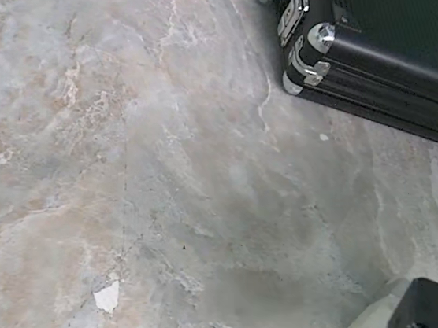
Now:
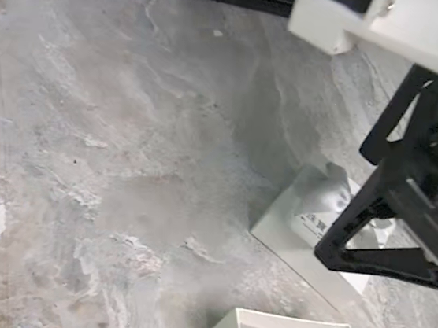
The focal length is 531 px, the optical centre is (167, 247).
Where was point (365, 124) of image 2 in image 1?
out of view
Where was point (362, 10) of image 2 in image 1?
moved
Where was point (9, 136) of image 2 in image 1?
[128, 217]
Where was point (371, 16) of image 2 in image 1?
moved
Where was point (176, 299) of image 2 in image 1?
out of view
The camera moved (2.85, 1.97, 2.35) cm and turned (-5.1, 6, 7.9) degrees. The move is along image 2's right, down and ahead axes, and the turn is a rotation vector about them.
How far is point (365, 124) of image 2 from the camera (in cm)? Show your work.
Match in image 1: out of view, so can't triangulate
Depth by eye ≈ 43.9 cm
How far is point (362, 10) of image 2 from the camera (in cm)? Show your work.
Match in image 1: it moved, so can't triangulate
Depth by eye ≈ 21.8 cm
